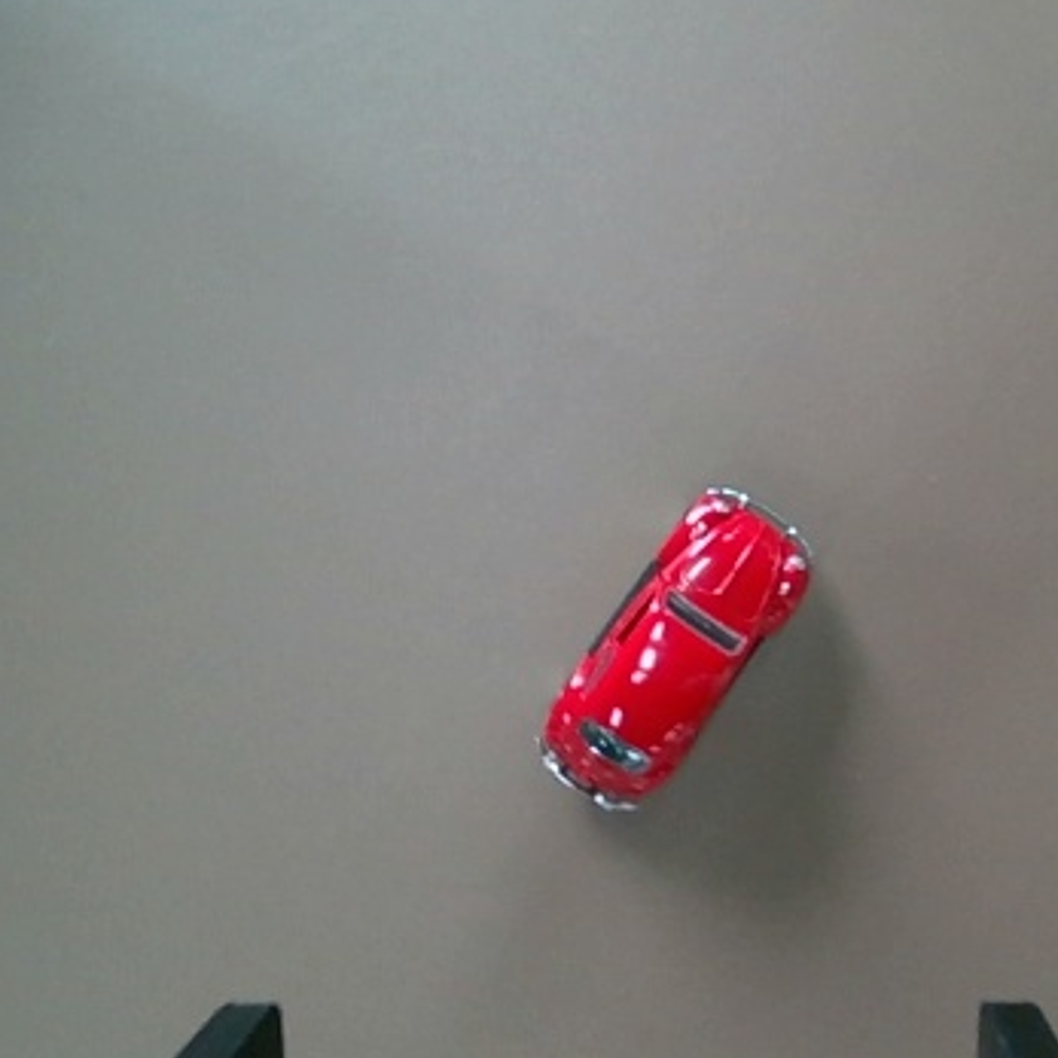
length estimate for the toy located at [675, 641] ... 108mm.
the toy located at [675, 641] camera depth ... 366mm.
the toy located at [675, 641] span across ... 43mm.
